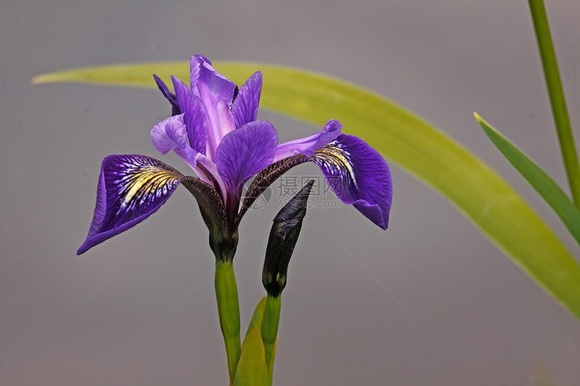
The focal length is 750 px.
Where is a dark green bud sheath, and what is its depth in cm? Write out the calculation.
Position in the image: (280, 262)
Edge pixels: (266, 362), (311, 180)
Size in pixels = √((311 - 266)² + (362 - 180)²) = 187 px
Physical size ≈ 5.0 cm
Depth = focal length × physical size / size in pixels = 750 × 5.0 / 187 = 20.1 cm
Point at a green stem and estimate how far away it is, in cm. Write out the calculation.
Position in the image: (228, 312)
Edge pixels: (223, 261), (233, 381)
Size in pixels = √((233 - 223)² + (381 - 261)²) = 120 px
Physical size ≈ 3.2 cm
Depth = focal length × physical size / size in pixels = 750 × 3.2 / 120 = 20.0 cm
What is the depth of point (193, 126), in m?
0.202
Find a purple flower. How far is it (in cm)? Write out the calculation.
Position in the image: (230, 163)
Edge pixels: (101, 168), (379, 155)
Size in pixels = √((379 - 101)² + (168 - 155)²) = 278 px
Physical size ≈ 7.5 cm
Depth = focal length × physical size / size in pixels = 750 × 7.5 / 278 = 20.2 cm
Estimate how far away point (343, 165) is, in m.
0.212
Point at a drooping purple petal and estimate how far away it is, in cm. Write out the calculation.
Position in the image: (128, 195)
Edge pixels: (77, 254), (160, 162)
Size in pixels = √((160 - 77)² + (254 - 162)²) = 124 px
Physical size ≈ 3.2 cm
Depth = focal length × physical size / size in pixels = 750 × 3.2 / 124 = 19.4 cm
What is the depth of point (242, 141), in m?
0.195
